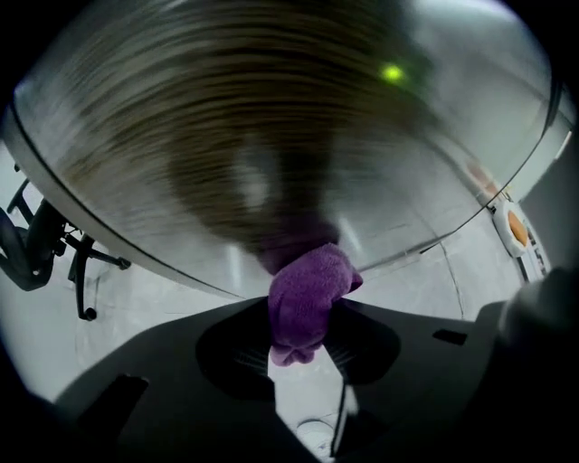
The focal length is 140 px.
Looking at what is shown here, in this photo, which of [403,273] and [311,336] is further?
[403,273]

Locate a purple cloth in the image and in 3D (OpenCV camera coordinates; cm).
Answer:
(308, 299), at (0.9, 3.8, 7.1)

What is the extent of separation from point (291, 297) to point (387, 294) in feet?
1.786

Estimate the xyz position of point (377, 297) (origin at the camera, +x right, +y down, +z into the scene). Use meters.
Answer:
(0.311, 0.240, 0.423)

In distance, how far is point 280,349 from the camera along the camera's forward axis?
0.080 m

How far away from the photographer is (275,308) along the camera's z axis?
7.3 centimetres

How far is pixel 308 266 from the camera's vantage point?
3.14 inches

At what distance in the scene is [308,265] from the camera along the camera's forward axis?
0.080m

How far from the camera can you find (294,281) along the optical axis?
0.076 metres

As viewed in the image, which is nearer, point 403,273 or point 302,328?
point 302,328

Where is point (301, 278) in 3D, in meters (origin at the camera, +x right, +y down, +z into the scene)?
(0.005, 0.027, 0.077)

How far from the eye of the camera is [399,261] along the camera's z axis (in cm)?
48.3

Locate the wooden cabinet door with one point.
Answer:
[272,137]

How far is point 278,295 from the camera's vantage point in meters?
0.074

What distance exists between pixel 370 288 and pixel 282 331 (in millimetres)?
485

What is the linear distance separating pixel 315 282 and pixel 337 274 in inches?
0.62

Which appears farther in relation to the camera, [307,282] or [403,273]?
[403,273]

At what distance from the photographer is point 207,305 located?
383mm

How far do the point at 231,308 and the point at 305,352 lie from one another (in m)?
0.068
